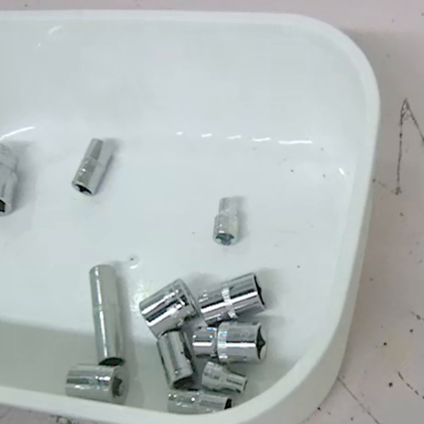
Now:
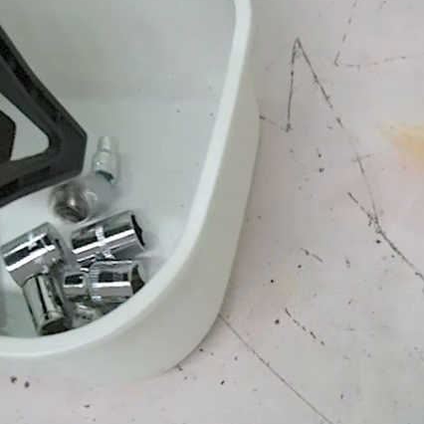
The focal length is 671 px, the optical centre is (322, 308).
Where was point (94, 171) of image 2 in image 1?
[218, 234]
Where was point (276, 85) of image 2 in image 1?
[386, 147]
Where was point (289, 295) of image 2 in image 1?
[402, 358]
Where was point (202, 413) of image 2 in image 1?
out of view
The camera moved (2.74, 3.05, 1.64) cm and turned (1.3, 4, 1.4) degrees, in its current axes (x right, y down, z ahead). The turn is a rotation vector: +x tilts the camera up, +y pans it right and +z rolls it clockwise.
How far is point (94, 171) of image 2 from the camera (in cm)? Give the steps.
Match in image 1: (218, 234)
Lens distortion: small, but non-square pixels can throw off triangulation
Estimated depth: about 29.8 cm
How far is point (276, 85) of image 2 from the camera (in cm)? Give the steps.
Match in image 1: (386, 147)
Lens distortion: small, but non-square pixels can throw off triangulation
Estimated depth: about 31.0 cm
